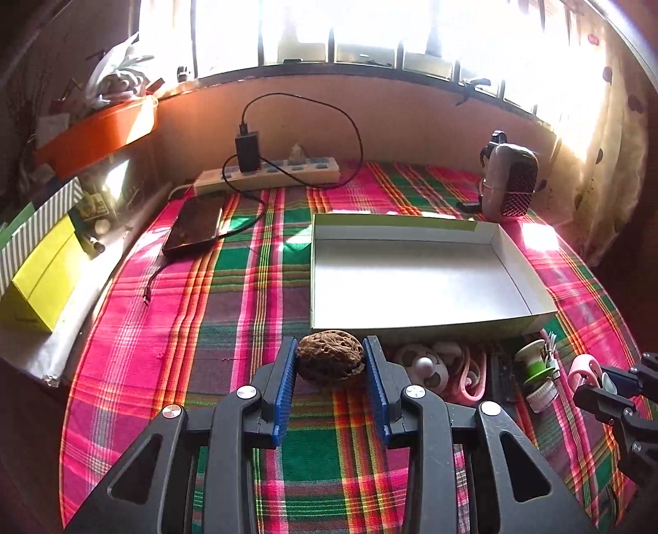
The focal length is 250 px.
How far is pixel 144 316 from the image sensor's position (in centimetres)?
20.7

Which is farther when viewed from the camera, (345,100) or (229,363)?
(345,100)

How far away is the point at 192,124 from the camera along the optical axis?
0.398 metres

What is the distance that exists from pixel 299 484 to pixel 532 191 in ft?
1.632

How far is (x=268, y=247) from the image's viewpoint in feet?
0.919

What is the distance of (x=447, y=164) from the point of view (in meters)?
0.520

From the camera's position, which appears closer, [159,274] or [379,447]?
[379,447]

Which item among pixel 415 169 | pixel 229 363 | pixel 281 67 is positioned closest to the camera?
pixel 229 363

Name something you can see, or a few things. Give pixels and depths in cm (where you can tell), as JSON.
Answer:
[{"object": "wrinkled brown walnut", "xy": [330, 362], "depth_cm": 10.2}, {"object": "green box", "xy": [432, 325]}]

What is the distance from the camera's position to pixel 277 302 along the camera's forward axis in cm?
22.6

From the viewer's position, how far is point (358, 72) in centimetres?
37.3

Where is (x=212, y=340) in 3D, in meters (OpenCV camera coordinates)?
(-0.099, 0.052, 0.195)

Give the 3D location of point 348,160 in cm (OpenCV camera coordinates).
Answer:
(4.2, -25.6, 50.5)

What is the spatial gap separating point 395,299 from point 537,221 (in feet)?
1.372

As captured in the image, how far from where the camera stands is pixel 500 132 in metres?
0.299

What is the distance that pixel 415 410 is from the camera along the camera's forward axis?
0.070 meters

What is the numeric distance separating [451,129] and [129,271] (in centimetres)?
66.2

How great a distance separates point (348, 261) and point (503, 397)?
7.66 inches
